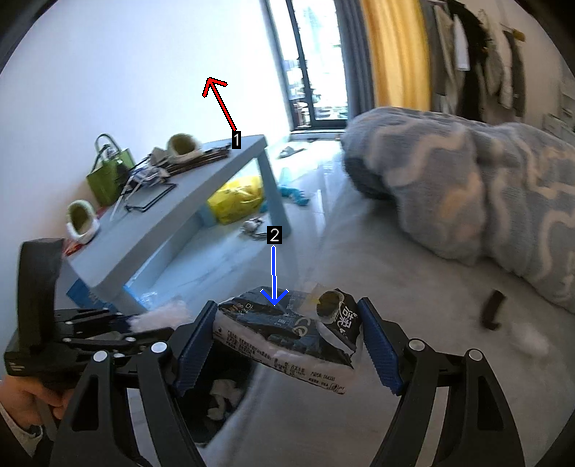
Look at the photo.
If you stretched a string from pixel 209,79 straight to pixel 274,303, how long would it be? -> Roughly 144cm
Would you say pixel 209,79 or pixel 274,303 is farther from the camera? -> Pixel 209,79
